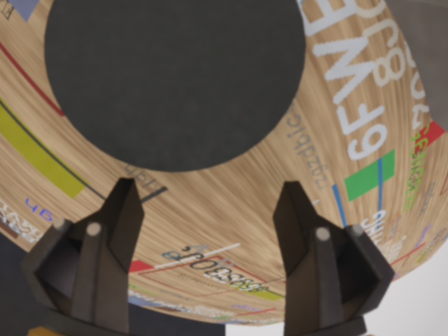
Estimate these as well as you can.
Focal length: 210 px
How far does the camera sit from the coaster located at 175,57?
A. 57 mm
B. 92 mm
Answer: A
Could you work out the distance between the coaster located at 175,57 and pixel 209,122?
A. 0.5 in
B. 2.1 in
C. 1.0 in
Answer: C
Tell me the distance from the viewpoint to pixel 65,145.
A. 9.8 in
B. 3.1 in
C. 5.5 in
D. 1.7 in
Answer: B
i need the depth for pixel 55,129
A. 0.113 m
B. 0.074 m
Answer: B
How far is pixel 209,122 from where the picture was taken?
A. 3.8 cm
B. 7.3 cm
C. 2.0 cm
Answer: B
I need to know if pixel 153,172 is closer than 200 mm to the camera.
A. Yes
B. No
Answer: A
